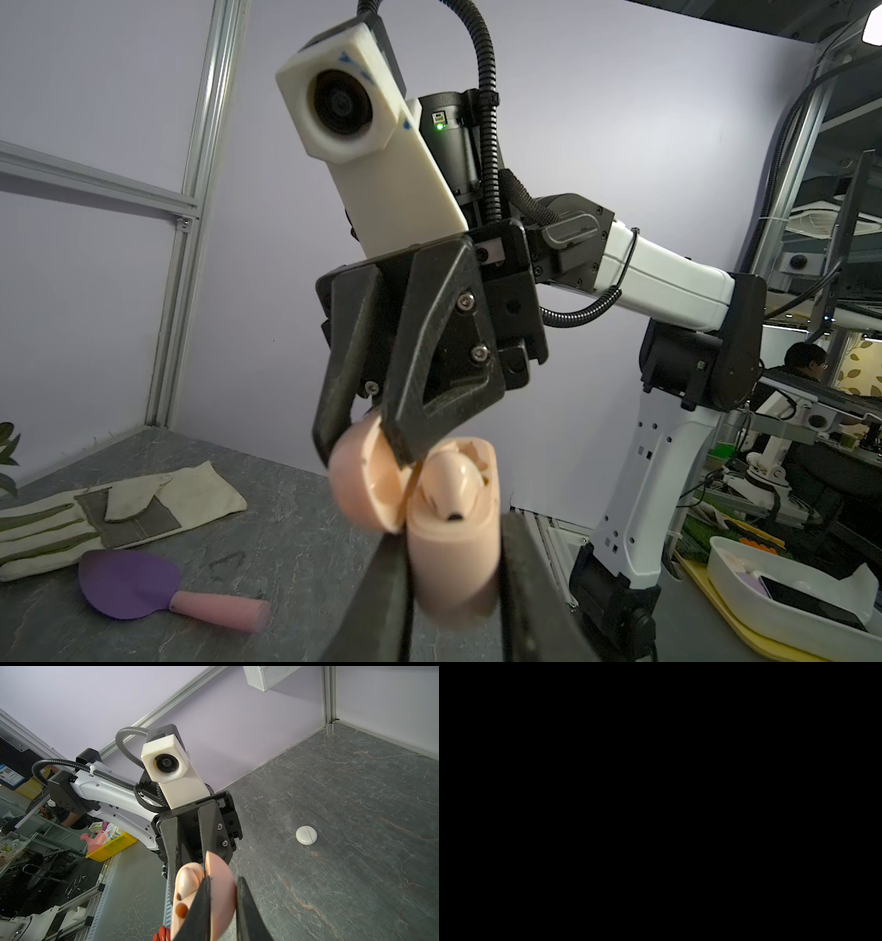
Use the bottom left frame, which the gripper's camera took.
For the fingers to line up with the white puck case at (307,834), the hand should shift 0.225 m right.
Looking down the gripper's axis, the fingertips are behind the white puck case at (307,834) by 0.255 m.
